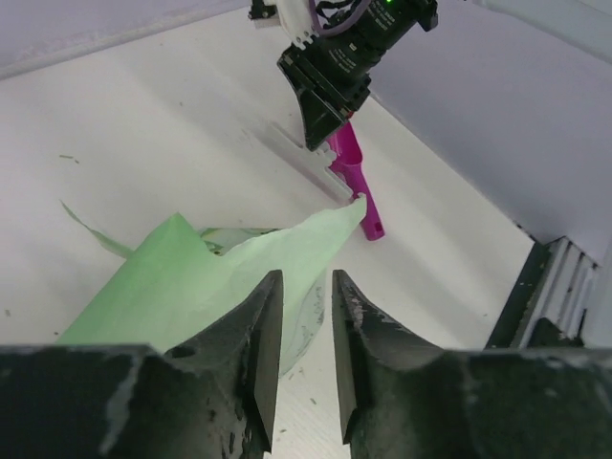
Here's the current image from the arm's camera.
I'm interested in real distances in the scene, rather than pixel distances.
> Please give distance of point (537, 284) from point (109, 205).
66.6 centimetres
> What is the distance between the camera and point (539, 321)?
57.6 centimetres
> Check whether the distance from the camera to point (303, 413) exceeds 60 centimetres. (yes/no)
No
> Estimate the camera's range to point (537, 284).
63.2 centimetres
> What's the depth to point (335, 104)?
41.6 centimetres
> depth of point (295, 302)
24.7 centimetres
